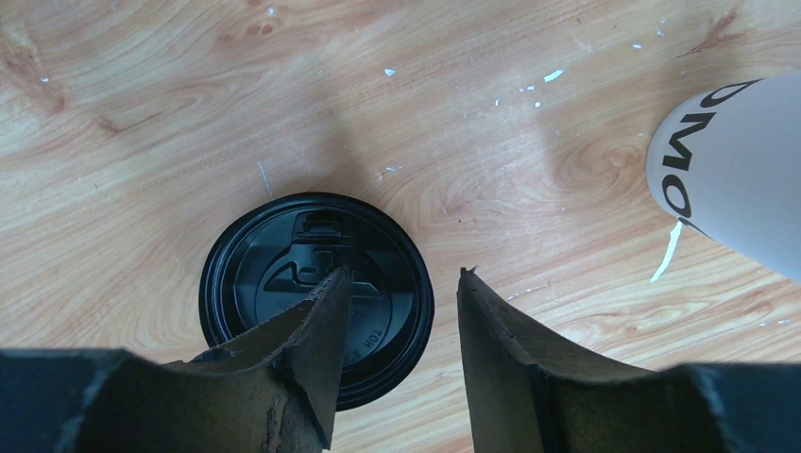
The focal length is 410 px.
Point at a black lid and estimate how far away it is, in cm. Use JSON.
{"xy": [310, 233], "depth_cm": 16.2}
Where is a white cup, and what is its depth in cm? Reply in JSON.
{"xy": [724, 150], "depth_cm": 14.0}
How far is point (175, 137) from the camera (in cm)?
16.8
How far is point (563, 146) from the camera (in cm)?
18.3
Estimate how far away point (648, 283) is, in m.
0.207
